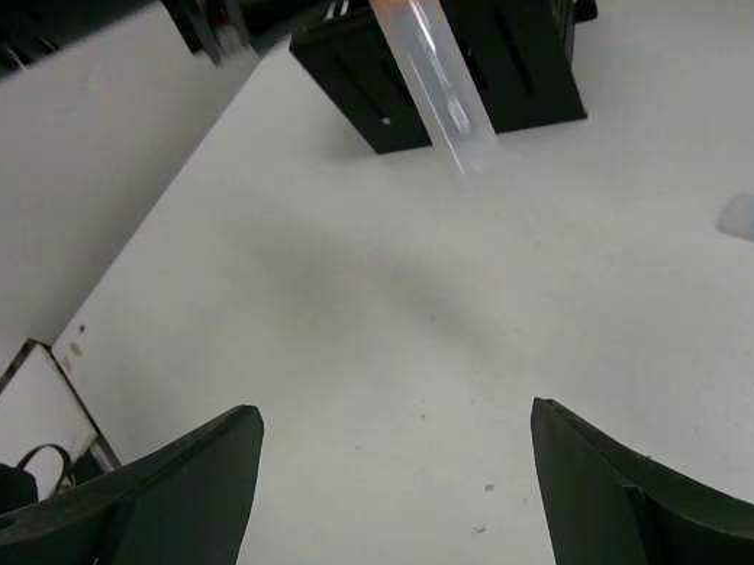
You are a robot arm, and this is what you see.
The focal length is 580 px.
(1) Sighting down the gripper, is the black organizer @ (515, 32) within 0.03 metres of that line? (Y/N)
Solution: N.
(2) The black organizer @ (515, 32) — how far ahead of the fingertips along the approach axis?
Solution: 0.301 metres ahead.
